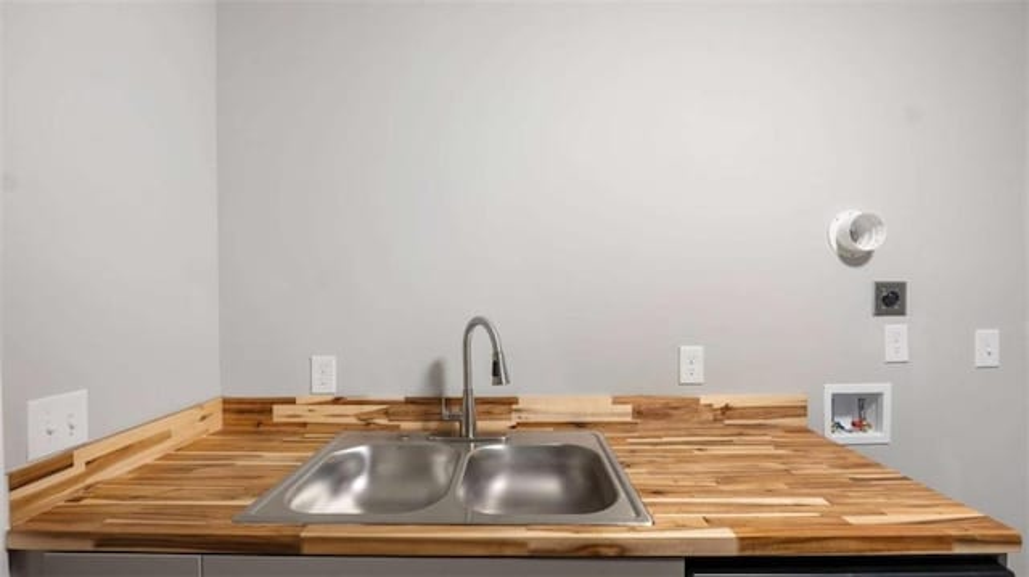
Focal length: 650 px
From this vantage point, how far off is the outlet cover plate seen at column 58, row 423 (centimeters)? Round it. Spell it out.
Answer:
One hundred twenty-three centimetres
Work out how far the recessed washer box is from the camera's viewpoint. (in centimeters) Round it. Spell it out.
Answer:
One hundred seventy-eight centimetres
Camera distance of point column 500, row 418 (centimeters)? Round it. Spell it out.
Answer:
One hundred seventy-three centimetres
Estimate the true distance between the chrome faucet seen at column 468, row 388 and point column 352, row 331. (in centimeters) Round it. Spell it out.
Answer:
Thirty-seven centimetres
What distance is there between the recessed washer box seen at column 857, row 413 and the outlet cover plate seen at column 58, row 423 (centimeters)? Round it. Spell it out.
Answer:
One hundred eighty-nine centimetres
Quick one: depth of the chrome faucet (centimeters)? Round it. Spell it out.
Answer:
One hundred sixty-one centimetres
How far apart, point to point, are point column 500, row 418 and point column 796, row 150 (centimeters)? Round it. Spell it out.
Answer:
One hundred seven centimetres
